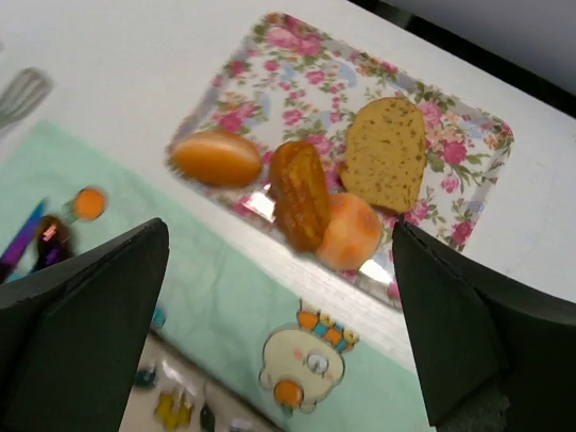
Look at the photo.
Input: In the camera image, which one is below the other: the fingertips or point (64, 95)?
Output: The fingertips.
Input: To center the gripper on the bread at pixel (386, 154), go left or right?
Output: Right.
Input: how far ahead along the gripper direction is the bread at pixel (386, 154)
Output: 18 cm.
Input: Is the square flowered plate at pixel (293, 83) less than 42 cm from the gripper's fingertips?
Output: Yes.
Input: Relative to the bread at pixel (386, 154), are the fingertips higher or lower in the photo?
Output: Lower.
